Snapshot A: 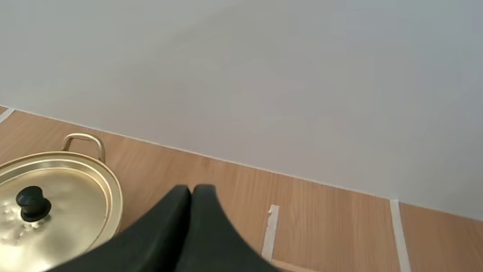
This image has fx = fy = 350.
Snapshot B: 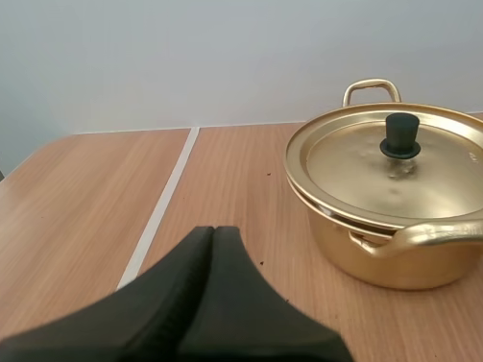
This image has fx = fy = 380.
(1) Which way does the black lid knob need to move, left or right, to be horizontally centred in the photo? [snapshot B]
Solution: left
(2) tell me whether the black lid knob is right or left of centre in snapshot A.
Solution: left
